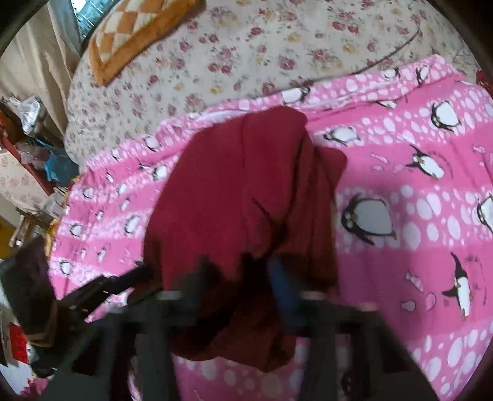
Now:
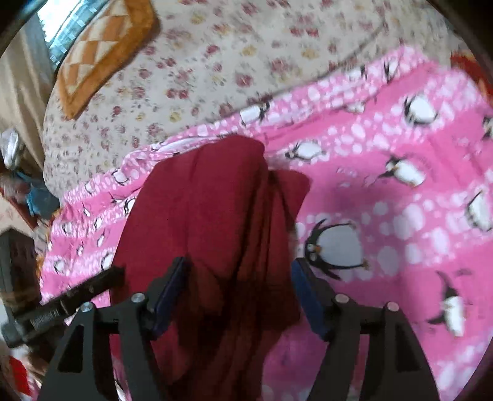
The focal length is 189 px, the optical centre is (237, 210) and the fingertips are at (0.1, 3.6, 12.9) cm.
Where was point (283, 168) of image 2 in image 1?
[323, 146]
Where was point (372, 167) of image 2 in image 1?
[401, 157]
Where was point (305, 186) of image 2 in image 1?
[344, 163]
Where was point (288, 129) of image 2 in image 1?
[327, 114]
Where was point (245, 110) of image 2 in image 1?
[287, 91]
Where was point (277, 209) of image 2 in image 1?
[321, 179]
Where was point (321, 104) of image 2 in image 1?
[357, 95]
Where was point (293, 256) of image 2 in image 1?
[332, 221]
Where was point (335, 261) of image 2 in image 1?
[369, 228]
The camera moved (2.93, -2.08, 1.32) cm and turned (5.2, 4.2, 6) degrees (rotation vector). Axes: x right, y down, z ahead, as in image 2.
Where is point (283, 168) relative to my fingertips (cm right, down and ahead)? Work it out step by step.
In image 1: (323, 146)
Lens distortion: too large to triangulate
Depth ≈ 21.7 cm
Right of the camera ≈ 5.4 cm
Down from the camera ≈ -5.0 cm
From the fingertips = (right, down, depth) − fingertips = (5.4, -5.0, 21.7) − (0.1, 3.6, 12.9) = (5.3, -8.6, 8.8) cm
Would closing now pinch that exact spot? no
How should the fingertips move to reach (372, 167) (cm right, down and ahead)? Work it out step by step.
In image 1: (401, 157)
Lens distortion: too large to triangulate
Depth ≈ 15.2 cm
Right of the camera ≈ 13.6 cm
Down from the camera ≈ -4.3 cm
From the fingertips = (right, down, depth) − fingertips = (13.6, -4.3, 15.2) − (0.1, 3.6, 12.9) = (13.5, -7.9, 2.3) cm
Would closing now pinch that exact spot? no
